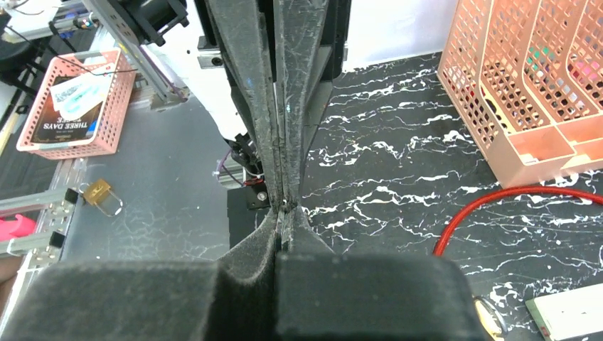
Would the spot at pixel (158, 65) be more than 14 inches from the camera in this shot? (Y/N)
Y
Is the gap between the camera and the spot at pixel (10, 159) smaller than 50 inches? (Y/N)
N
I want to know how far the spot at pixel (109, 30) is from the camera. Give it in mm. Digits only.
663
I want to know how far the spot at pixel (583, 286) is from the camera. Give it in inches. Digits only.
18.6
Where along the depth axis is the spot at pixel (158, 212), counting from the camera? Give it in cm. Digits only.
66.8
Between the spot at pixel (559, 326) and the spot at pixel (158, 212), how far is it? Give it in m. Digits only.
0.725
